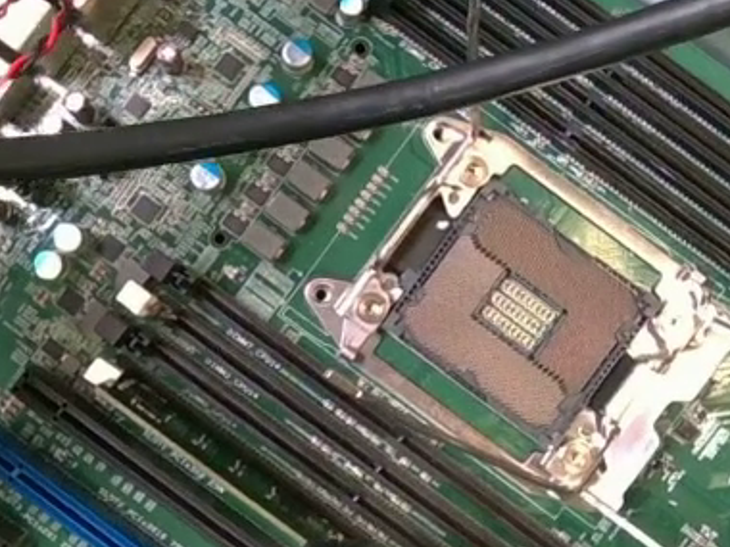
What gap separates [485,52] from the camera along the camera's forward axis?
0.713 feet

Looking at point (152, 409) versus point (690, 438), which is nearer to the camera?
point (152, 409)

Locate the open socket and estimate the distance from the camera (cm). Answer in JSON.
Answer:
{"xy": [525, 313], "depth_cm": 21.7}

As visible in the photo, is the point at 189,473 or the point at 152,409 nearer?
the point at 152,409

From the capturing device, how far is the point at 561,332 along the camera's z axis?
0.217 m

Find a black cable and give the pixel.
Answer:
(438, 89)

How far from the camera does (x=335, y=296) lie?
212 mm

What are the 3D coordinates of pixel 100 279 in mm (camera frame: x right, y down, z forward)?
(-74, 2, 207)

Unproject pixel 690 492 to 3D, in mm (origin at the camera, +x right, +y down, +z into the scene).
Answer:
(91, 62, 222)

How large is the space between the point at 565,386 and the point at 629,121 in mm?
75

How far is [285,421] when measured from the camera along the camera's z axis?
21.2cm

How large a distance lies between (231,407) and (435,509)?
6.3 cm

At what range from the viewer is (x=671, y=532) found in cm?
22.1

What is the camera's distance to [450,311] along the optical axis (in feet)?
0.702

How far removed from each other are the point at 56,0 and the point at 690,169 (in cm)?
17.4

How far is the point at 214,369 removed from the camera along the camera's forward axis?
20.9 cm

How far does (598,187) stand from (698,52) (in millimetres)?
47

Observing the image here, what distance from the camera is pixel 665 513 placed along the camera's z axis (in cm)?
22.1
